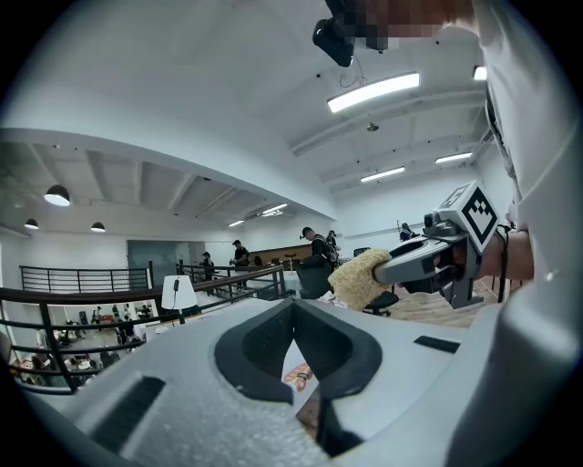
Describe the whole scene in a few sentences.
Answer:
This is a wide fisheye view of a large white room with bright ceiling lights and dark railings on the left overlooking a lower area. Dark gripper jaws are in the foreground, and on the right another gripper with a black and white marker holds a fuzzy beige object. Several people in dark clothes are in the background.
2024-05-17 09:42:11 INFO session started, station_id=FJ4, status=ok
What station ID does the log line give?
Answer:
FJ4
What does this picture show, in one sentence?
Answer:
It shows a gripper camera's view of a bright white room, with a second gripper holding a fuzzy beige object and people in the background.
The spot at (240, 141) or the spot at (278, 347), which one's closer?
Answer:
It looks like the spot at (278, 347) is nearer.
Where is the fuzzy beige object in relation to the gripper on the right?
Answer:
The fuzzy beige object is in the tip of the gripper on the right.
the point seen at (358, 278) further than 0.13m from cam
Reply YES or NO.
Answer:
YES
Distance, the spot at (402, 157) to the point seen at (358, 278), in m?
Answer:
4.95m or so.
